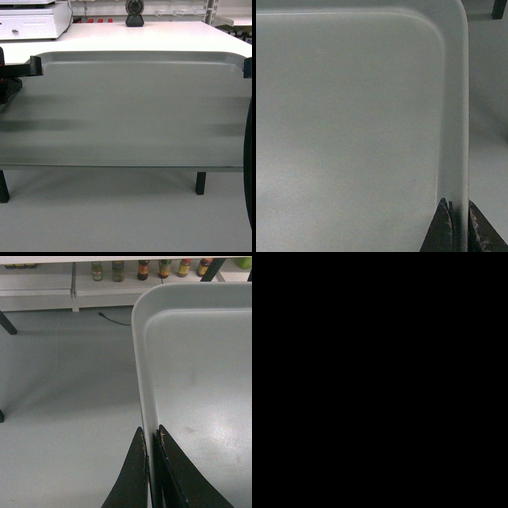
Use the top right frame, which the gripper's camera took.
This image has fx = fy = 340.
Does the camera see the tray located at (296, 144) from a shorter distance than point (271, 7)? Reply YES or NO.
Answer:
YES
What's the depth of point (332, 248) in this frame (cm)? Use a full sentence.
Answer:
From where the picture was taken, point (332, 248) is about 10.5 centimetres away.
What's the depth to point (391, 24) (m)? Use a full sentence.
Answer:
From the viewpoint of this photo, point (391, 24) is 0.145 metres away.
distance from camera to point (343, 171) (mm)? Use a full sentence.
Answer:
Measured from the camera, point (343, 171) is 117 millimetres away.
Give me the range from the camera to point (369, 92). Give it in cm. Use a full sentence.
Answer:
From the viewpoint of this photo, point (369, 92) is 13.3 centimetres away.
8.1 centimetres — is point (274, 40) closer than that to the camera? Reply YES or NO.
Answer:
NO
